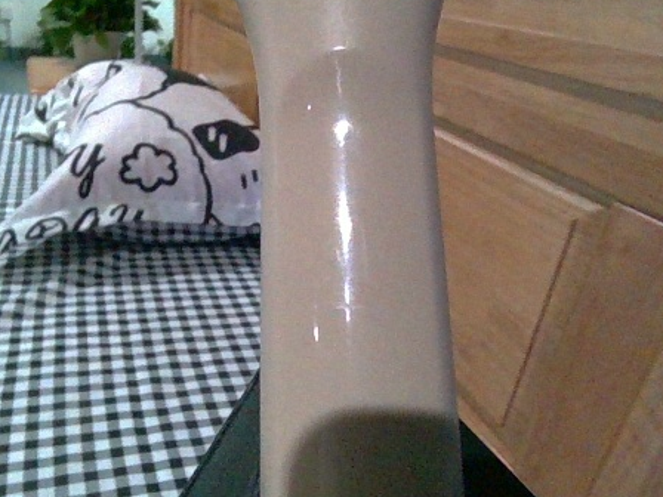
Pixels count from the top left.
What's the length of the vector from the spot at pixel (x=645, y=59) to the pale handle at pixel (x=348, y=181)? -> Around 33.6 centimetres
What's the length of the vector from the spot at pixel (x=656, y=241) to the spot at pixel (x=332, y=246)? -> Around 31.9 centimetres
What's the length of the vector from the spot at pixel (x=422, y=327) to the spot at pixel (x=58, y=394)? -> Around 50.1 centimetres
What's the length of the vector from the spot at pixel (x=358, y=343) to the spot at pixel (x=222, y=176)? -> Around 67.5 centimetres
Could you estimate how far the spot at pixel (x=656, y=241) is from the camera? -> Around 33.8 centimetres
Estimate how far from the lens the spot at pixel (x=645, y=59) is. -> Around 34.4 centimetres
